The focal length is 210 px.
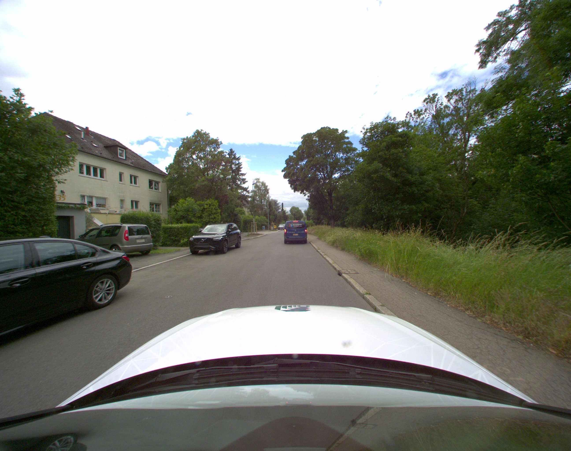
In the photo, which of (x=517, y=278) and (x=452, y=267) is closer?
(x=517, y=278)

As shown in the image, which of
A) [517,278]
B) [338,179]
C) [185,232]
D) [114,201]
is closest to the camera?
[517,278]

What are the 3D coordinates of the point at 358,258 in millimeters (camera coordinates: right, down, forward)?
(2827, 1376, 8787)

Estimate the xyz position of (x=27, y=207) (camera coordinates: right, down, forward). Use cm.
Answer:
(-967, -61, 789)

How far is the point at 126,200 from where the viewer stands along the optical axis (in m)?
23.8

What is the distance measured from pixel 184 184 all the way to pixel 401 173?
26.0 m

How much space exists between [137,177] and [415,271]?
30.2m

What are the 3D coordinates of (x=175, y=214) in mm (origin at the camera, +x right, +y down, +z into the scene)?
(-13296, -1075, 24943)

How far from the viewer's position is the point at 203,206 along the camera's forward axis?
2478 centimetres

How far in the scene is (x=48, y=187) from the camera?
29.4 feet

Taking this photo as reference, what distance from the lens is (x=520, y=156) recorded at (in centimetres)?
983

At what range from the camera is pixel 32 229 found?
816 cm

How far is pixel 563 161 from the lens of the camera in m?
7.19

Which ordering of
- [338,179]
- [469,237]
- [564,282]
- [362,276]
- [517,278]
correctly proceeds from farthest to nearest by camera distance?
[338,179] > [469,237] > [362,276] > [564,282] > [517,278]

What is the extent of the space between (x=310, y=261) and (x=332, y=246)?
546cm

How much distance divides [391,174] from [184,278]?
15.3m

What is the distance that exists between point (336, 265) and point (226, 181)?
2330 centimetres

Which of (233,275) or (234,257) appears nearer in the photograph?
(233,275)

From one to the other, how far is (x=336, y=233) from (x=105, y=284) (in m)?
11.7

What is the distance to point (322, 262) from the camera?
8.35m

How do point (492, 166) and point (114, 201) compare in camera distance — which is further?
point (114, 201)

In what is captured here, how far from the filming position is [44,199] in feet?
28.9

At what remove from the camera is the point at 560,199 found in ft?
37.4
